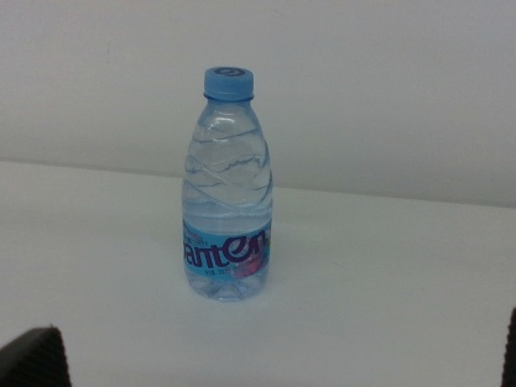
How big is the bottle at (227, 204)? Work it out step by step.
Real size: about 16.4 cm
Edge pixels: (227, 67), (227, 301)
Apparent size = 301 - 67 = 234 px
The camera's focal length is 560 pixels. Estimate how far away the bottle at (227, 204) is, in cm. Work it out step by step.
Depth = focal length * real size / apparent size = 560 * 16.4 / 234 = 39.2 cm
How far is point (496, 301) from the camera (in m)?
0.438
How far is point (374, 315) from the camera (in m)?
0.412
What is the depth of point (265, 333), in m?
0.384
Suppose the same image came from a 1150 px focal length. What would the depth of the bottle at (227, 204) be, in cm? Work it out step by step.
Depth = focal length * real size / apparent size = 1150 * 16.4 / 234 = 80.6 cm
